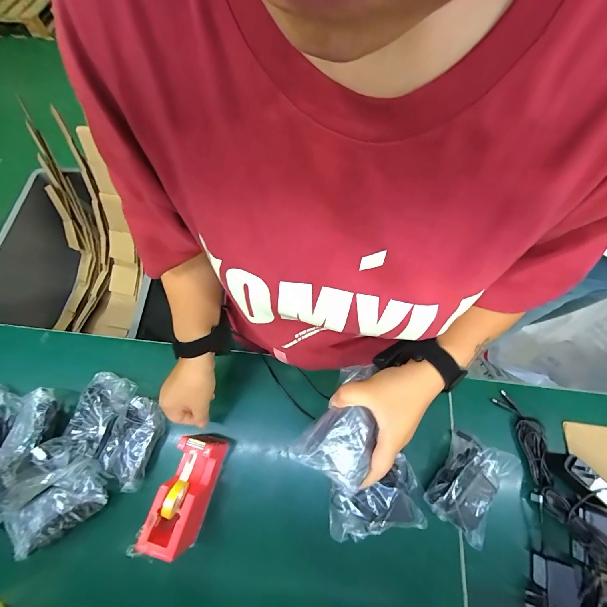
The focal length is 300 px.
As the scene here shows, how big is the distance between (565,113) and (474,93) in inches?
2.07

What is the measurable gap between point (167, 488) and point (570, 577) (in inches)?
20.51

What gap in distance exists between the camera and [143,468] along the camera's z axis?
0.443 metres

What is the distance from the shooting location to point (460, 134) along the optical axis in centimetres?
15.5

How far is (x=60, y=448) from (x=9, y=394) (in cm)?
18.1

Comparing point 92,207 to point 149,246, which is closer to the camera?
point 149,246

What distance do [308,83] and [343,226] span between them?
0.079m

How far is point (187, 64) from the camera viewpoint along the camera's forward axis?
0.156 m

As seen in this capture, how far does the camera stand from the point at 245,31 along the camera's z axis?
13.9cm

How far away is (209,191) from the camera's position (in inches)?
7.70

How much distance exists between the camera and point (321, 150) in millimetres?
164

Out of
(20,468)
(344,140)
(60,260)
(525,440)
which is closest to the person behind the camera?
(344,140)

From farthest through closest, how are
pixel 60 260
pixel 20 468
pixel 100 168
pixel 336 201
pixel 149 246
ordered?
pixel 60 260
pixel 100 168
pixel 20 468
pixel 149 246
pixel 336 201

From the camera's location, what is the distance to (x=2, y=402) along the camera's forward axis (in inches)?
19.49

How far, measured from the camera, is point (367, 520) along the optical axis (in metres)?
0.404

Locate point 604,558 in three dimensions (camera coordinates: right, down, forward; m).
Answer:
(0.369, 0.311, 0.364)

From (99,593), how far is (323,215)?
2.075 feet

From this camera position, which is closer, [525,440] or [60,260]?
[525,440]

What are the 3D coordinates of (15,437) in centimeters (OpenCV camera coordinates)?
(-43.0, 19.9, 45.9)

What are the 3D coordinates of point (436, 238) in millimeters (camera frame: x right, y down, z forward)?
(88, -43, 193)

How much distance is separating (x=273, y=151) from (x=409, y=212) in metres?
0.090

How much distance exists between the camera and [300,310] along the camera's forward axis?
23.7cm

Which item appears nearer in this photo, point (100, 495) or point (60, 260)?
point (100, 495)
